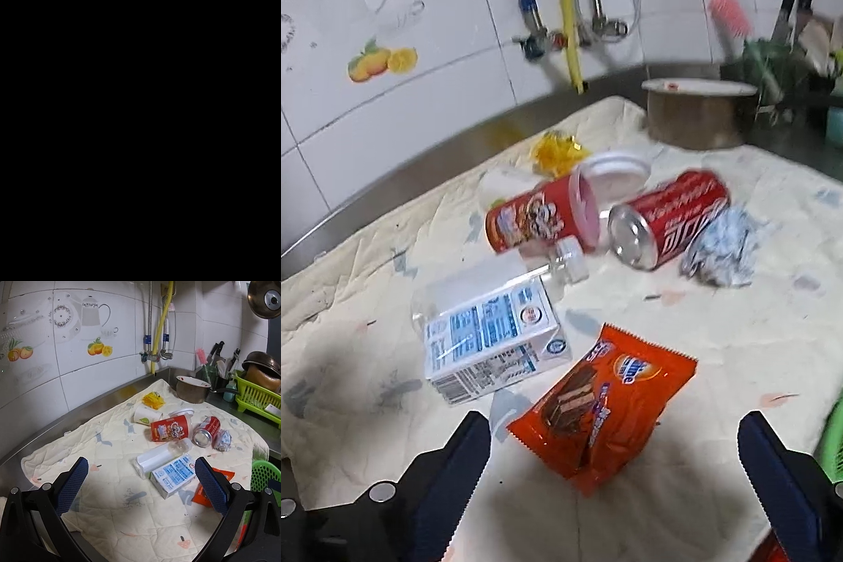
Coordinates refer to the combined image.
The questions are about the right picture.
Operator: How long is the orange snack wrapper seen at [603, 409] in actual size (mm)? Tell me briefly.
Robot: around 107 mm
